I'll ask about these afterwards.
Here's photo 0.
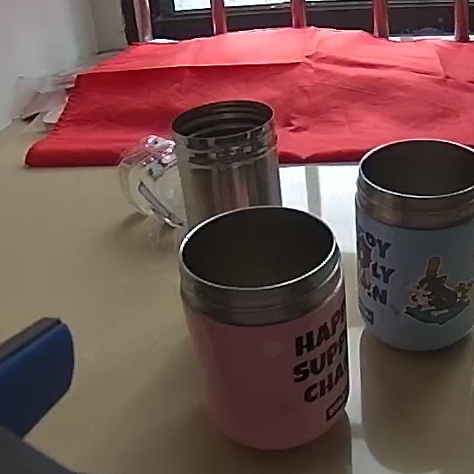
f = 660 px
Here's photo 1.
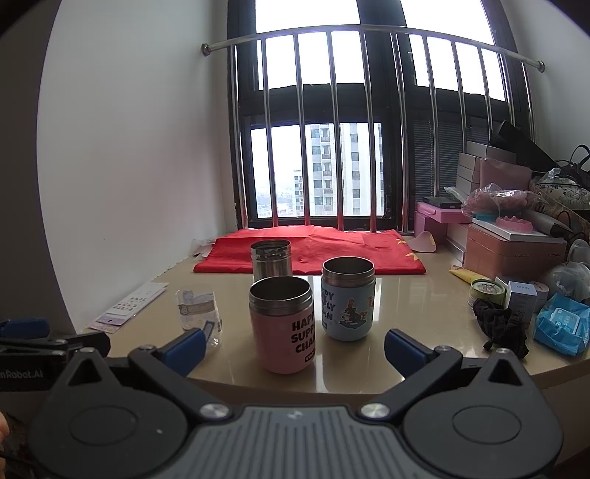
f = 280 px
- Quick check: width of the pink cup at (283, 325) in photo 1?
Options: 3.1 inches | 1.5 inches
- 3.1 inches
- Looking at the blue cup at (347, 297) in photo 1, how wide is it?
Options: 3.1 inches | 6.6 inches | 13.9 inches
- 3.1 inches
